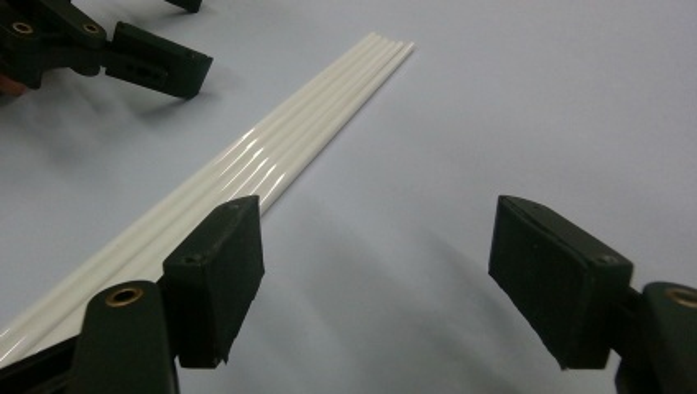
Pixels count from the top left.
(1) how far away is the point at (x=184, y=133) from the camera in this shot
In inches, please. Leave out the unit.
Solution: 6.5
(2) I'd like the distance from the camera to the point at (x=74, y=206). In inches, please. Leave out the unit.
Solution: 5.9
(3) Calculate the distance from the point at (x=497, y=51) to the point at (x=635, y=87). In inches, please. Leave out the unit.
Solution: 2.3
(4) need distance the point at (x=74, y=206) to the point at (x=300, y=209)
In inches, please. Leave out the unit.
Solution: 3.9
(5) Which one's further back, the point at (x=300, y=209) or the point at (x=390, y=110)?
Solution: point at (x=390, y=110)
(6) Tell me which of the point at (x=48, y=56) and the point at (x=635, y=87) is more distant from the lens.
Solution: point at (x=635, y=87)
(7) Depth estimate for the point at (x=497, y=51), please. In inches, please. Leave out the unit.
Solution: 6.7
